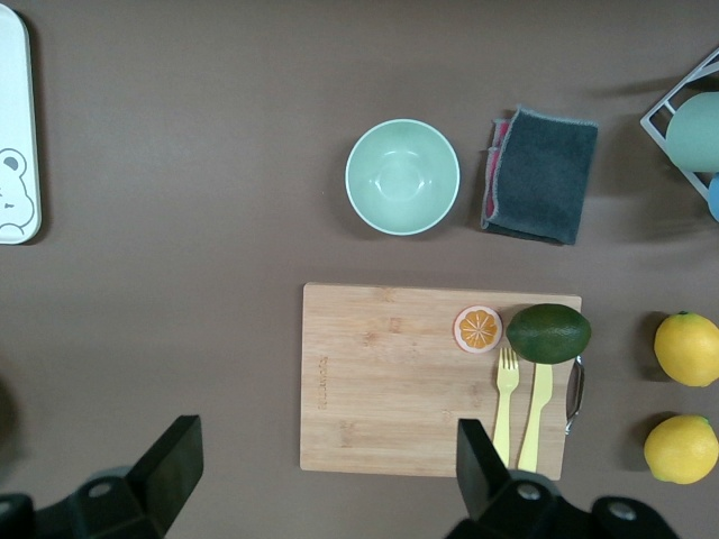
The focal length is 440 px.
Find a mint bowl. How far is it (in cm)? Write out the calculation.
Position in the image: (402, 165)
Opposite edges: (402, 119), (402, 235)
Size in the image = 235 - 119 = 116 px
Real size ≈ 12.0 cm
Depth = focal length * real size / size in the image = 440 * 12.0 / 116 = 45.5 cm
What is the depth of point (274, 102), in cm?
50.2
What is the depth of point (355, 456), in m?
0.543
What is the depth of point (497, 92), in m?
0.496
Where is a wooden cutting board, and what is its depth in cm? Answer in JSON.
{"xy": [390, 382], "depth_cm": 52.9}
